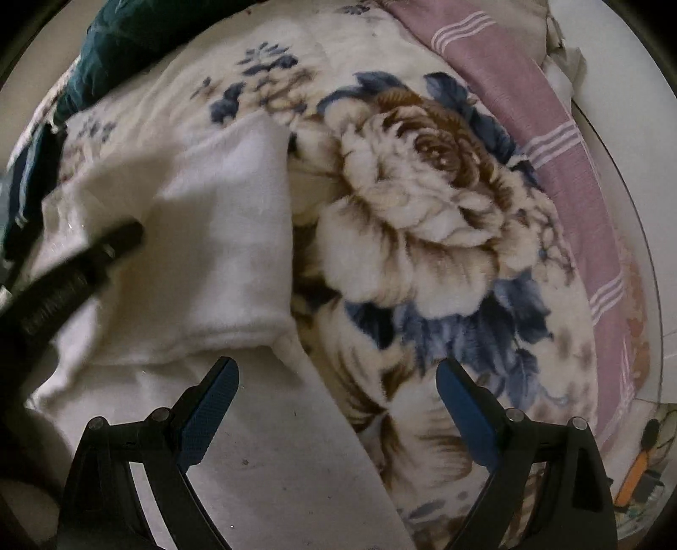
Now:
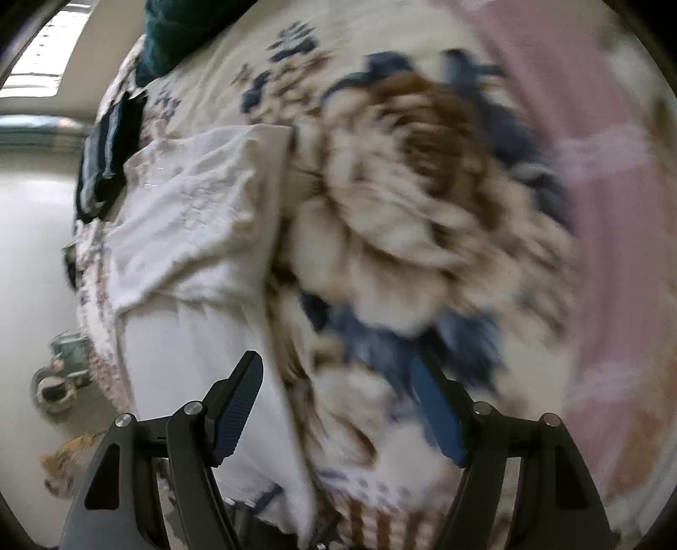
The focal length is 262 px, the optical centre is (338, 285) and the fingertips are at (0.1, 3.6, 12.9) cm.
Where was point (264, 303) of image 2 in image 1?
[298, 333]
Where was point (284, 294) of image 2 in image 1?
[323, 316]
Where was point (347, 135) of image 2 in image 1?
[359, 138]
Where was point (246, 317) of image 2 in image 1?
[280, 359]
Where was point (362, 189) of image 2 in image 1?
[390, 186]
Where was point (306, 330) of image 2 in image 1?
[365, 350]
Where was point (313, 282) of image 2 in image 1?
[360, 289]
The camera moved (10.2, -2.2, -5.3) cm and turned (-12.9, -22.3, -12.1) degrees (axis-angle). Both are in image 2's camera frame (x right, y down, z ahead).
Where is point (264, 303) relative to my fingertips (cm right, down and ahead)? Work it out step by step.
Same point in image 1: (298, 333)
Lens distortion: small
Corrected for the turn = (298, 333) rotated by (12.9, 22.3, 12.1) degrees = (398, 275)
Disparity in x = 398 - 264 = 134 px
Pixels from centre = 398 - 338 = 60 px
Depth = (focal length · move right - pixels from centre · move ahead) / disparity = (262 · 10.2 - 60 · (-5.3)) / 134 = (2672.4 - (-318)) / 134 = 2990.4 / 134 = 22.3 cm
Right of the camera ≈ -6.5 cm
Down from the camera ≈ 1.5 cm
From the fingertips = (right, down, depth) - fingertips = (-6.5, 1.5, 22.3) - (0.1, 3.6, 12.9) = (-6.6, -2.1, 9.4) cm
Would the fingertips close on that exact spot? no
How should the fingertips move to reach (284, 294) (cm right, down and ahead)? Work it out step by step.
Same point in image 1: (323, 316)
Lens distortion: small
Corrected for the turn = (323, 316) rotated by (12.9, 22.3, 12.1) degrees = (428, 264)
Disparity in x = 428 - 284 = 144 px
Pixels from centre = 428 - 338 = 90 px
Depth = (focal length · move right - pixels from centre · move ahead) / disparity = (262 · 10.2 - 90 · (-5.3)) / 144 = (2672.4 - (-477)) / 144 = 3149.4 / 144 = 21.9 cm
Right of the camera = (x - centre x) · depth / focal length = (284 - 338) · 21.9 / 262 = -4.5 cm
Down from the camera = (y - centre y) · depth / focal length = (294 - 285) · 21.9 / 262 = 0.8 cm
From the fingertips = (right, down, depth) - fingertips = (-4.5, 0.8, 21.9) - (0.1, 3.6, 12.9) = (-4.6, -2.8, 9.0) cm
Would the fingertips close on that exact spot? no
